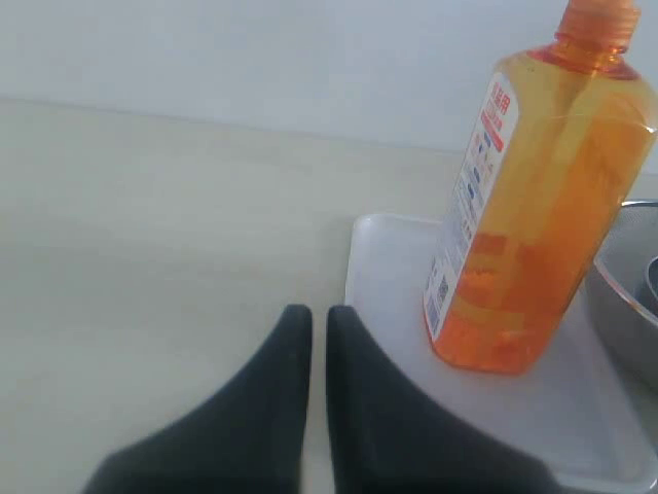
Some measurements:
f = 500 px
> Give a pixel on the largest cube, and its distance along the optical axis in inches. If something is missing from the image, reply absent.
absent
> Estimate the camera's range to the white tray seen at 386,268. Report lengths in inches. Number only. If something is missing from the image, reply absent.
17.9
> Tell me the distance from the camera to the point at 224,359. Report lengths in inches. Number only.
13.6
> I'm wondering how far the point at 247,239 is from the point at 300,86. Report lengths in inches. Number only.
10.6
